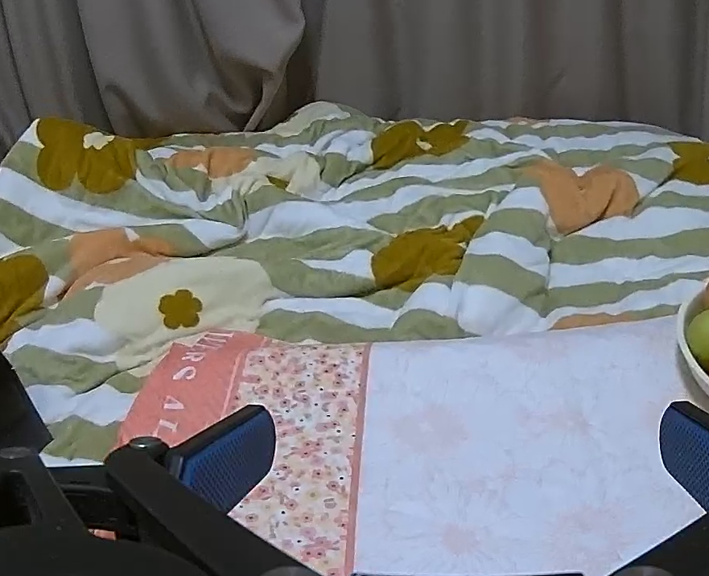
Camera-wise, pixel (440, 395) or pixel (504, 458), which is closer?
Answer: pixel (504, 458)
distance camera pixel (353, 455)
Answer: 0.43 m
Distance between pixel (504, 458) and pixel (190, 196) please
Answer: 0.89 m
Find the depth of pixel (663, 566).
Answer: 0.06 m
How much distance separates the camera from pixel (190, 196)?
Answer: 1.13 m
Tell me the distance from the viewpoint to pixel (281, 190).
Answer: 1.13 m
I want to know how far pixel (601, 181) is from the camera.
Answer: 1.04 m
